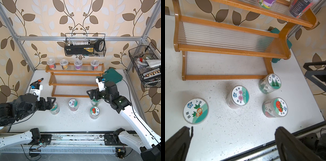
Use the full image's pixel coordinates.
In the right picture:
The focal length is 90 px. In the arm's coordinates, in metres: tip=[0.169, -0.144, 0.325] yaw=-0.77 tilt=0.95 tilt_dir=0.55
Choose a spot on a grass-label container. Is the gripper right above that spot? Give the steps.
Grass-label container: at (274, 82)
Spot straight below the gripper: (208, 127)
Gap right in the image ≈ 0.294 m
Gap up in the image ≈ 0.189 m
Image right, in the arm's axes = (cos(yaw), sin(yaw)) = (cos(-0.77), sin(-0.77)) = (0.718, -0.696)
Image up, in the arm's axes = (-sin(yaw), cos(yaw)) = (0.696, 0.718)
Move = gap right · image right + gap up · image up = 0.294 · (0.718, -0.696) + 0.189 · (0.696, 0.718) = (0.343, -0.069) m
Target = tip + move = (0.169, -0.144) + (0.343, -0.069) = (0.512, -0.213) m
Distance to move = √(0.343² + (-0.069)²) = 0.350 m
Lined up (within 0.02 m)? 0.350 ≥ 0.02, so no
